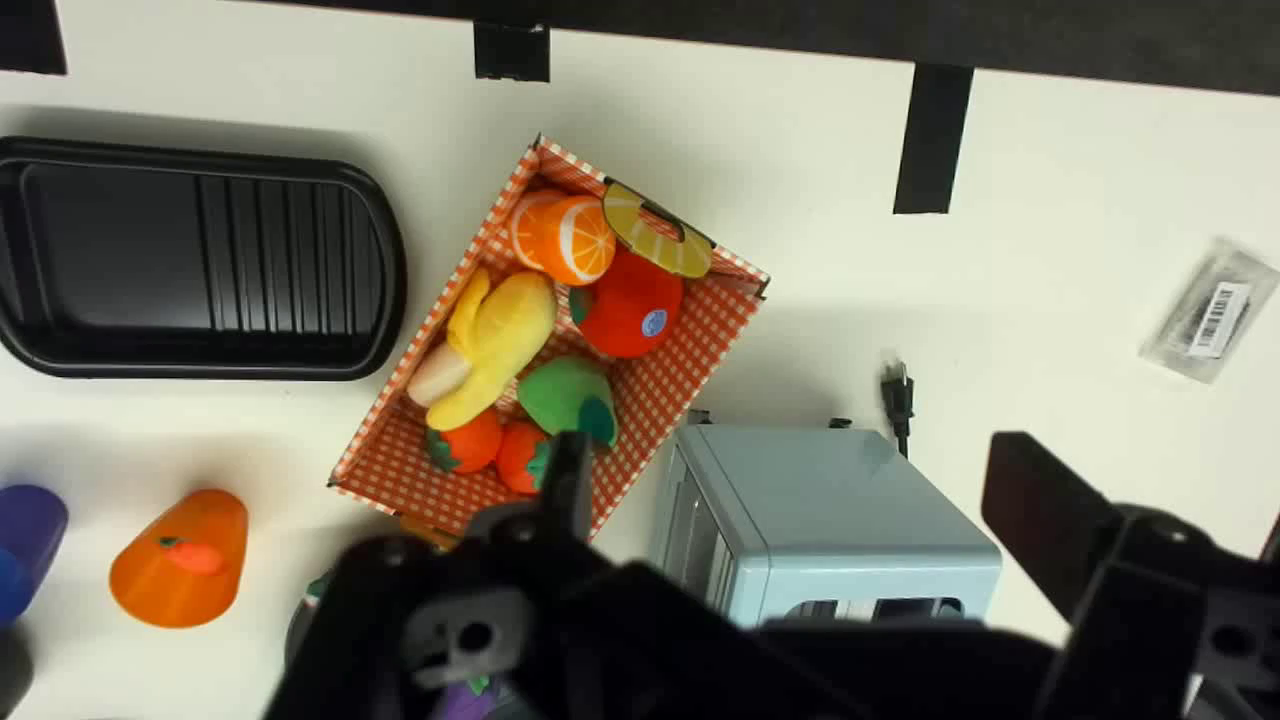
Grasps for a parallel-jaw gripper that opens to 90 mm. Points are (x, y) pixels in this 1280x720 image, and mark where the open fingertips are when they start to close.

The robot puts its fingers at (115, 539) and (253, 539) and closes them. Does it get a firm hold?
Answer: Yes

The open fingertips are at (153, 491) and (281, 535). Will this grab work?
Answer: No

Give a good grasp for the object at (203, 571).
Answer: [[127, 527], [254, 573]]

